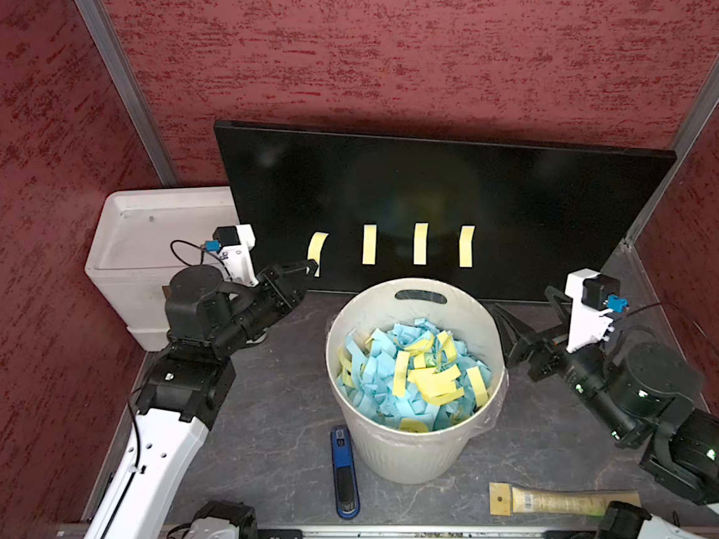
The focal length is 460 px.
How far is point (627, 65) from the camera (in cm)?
92.0
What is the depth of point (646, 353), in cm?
44.4
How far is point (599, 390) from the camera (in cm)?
50.3
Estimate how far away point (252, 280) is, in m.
0.60
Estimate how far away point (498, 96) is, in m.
0.97
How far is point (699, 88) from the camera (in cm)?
95.9
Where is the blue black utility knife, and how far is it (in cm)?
(342, 454), 83.0 cm
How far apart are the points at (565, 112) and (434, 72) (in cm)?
30.5
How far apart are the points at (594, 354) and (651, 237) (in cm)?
82.0
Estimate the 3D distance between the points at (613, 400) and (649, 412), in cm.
3.7
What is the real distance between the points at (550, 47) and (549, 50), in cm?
0.7
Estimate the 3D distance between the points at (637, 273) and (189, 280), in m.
1.11
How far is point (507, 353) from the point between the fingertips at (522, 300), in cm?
8.5
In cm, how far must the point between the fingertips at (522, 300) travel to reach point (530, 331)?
9.2
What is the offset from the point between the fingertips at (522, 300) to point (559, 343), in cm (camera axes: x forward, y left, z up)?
-9.3, -1.5, -4.3
